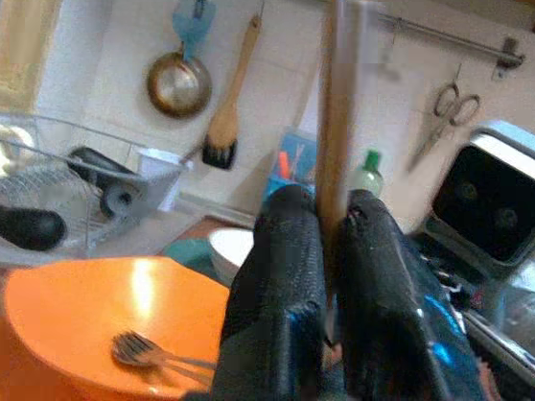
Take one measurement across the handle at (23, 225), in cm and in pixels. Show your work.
Physical span ≈ 3.9 cm
Edge pixels: (21, 246), (26, 208)
Apparent span = √((26 - 21)² + (246 - 208)²) = 38 px
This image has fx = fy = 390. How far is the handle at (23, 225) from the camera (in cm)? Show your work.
Distance = focal length · physical span / apparent span = 390 · 3.9 / 38 = 40.0 cm
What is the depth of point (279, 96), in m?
0.831
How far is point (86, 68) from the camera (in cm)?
79.6
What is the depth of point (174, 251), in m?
0.492
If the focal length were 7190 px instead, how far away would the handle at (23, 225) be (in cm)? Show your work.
Distance = focal length · physical span / apparent span = 7190 · 3.9 / 38 = 737.9 cm
